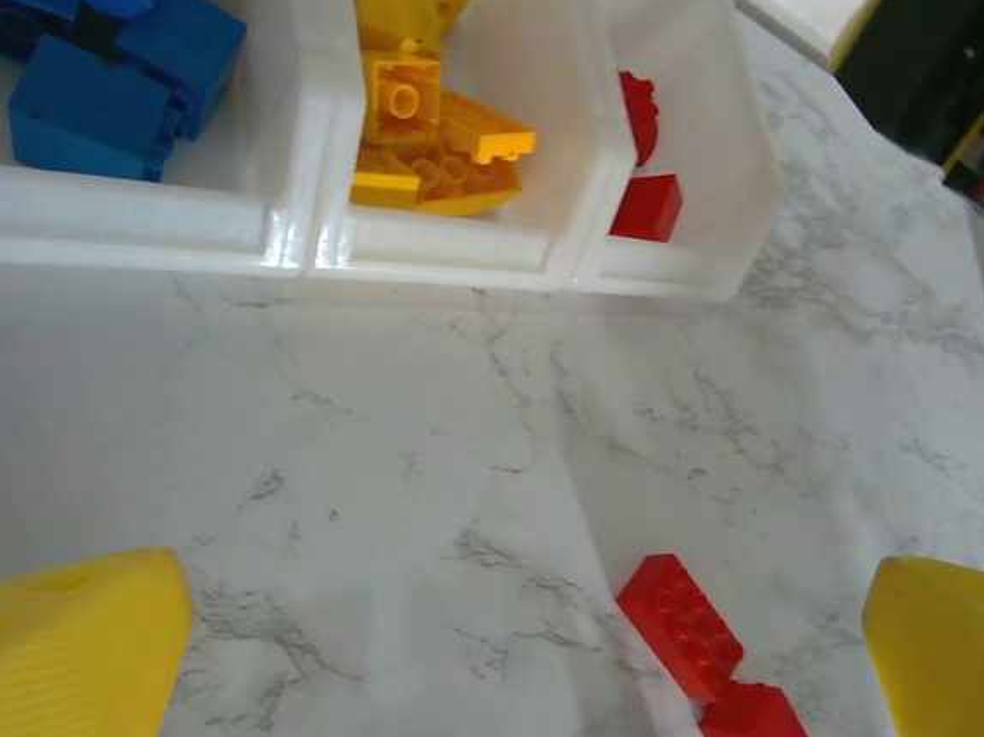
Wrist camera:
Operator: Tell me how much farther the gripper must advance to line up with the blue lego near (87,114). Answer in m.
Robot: 0.16m
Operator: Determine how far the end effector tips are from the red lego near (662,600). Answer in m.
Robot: 0.23m
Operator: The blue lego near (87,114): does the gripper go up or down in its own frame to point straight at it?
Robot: up
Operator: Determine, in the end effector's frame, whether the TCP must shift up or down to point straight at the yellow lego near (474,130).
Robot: up
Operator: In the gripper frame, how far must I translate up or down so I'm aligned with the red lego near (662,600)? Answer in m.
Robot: down by 0.17m
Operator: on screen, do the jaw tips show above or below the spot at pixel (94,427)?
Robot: below
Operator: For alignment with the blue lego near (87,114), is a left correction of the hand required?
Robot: yes
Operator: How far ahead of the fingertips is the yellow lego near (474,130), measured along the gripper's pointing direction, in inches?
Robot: 9in
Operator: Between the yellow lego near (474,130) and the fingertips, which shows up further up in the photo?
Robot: the yellow lego near (474,130)
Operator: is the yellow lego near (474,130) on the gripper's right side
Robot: no
